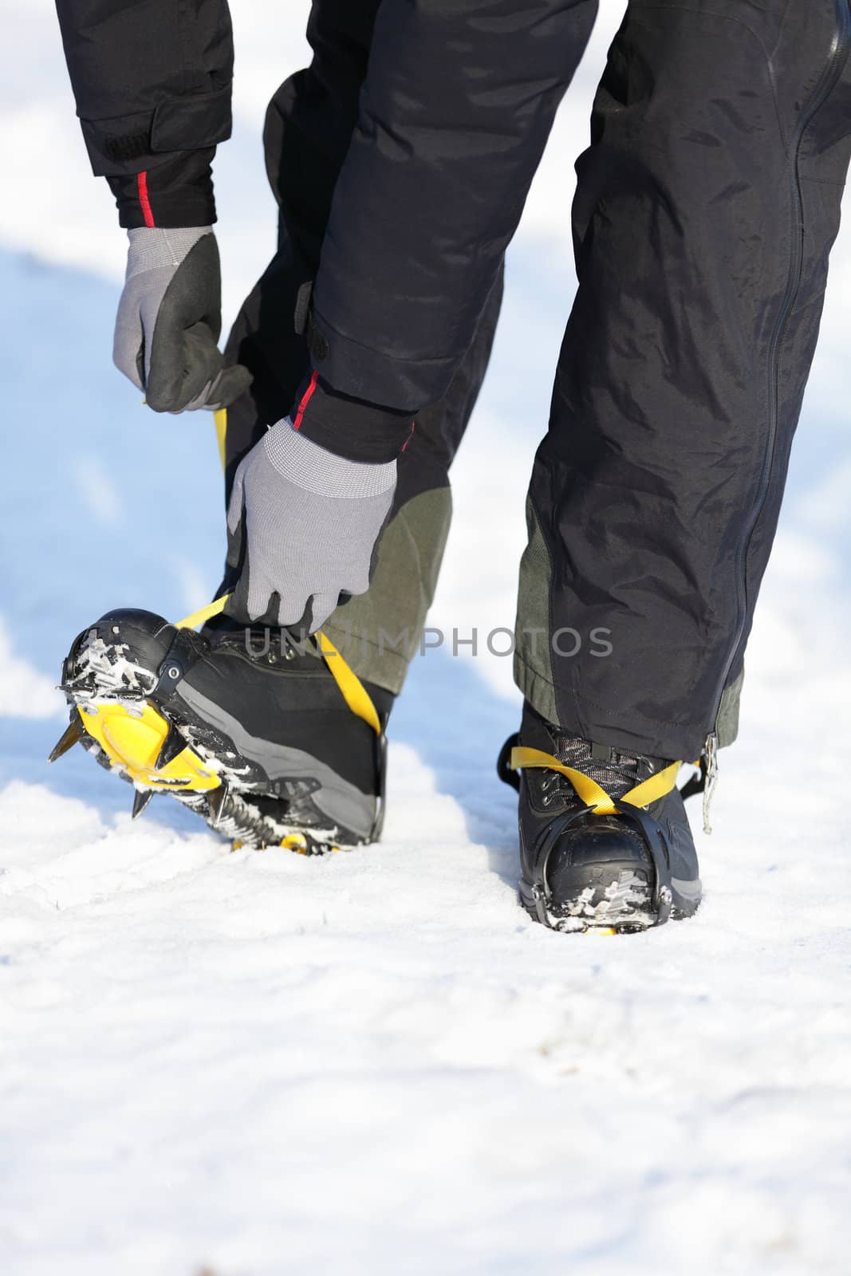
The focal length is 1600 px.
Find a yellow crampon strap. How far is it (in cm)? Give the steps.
Position in the image: (331, 660)
Edge pixels: (200, 609), (379, 721)
Span in pixels = √((379 - 200)² + (721 - 609)²) = 211 px
True span ≈ 15.1 cm
Distance from the camera = focal length · true span / span in pixels = 1600 · 15.1 / 211 = 114.5 cm
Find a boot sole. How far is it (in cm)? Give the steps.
Position in the image: (615, 906)
Edge pixels: (525, 911), (699, 899)
Span in pixels = √((699 - 525)² + (911 - 899)²) = 174 px
True span ≈ 10.7 cm
Distance from the camera = focal length · true span / span in pixels = 1600 · 10.7 / 174 = 98.4 cm
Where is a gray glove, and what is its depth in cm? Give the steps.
Position in the image: (302, 527)
Edge pixels: (274, 622), (325, 450)
Span in pixels = √((325 - 274)² + (622 - 450)²) = 179 px
True span ≈ 11.6 cm
Distance from the camera = focal length · true span / span in pixels = 1600 · 11.6 / 179 = 103.7 cm
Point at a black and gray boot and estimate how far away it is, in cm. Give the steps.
Position in the image: (230, 727)
Edge pixels: (66, 659), (380, 797)
Span in pixels = √((380 - 66)² + (797 - 659)²) = 343 px
True span ≈ 23.1 cm
Distance from the camera = focal length · true span / span in pixels = 1600 · 23.1 / 343 = 107.8 cm
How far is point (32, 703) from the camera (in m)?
1.494
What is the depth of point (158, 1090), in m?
0.774
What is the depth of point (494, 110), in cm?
90.1
